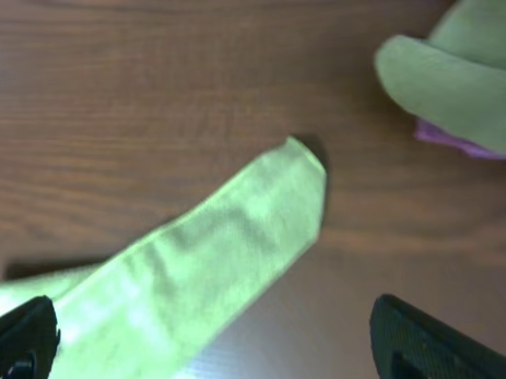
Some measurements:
If the camera turned toward the green cloth at pixel (143, 307) and badly overshot, from which edge of the view would the green cloth at pixel (143, 307) leave, right or left?
Answer:
right
If I poke the green cloth at pixel (143, 307) on its left side, will it slide toward the centre of the photo?
Answer:
yes
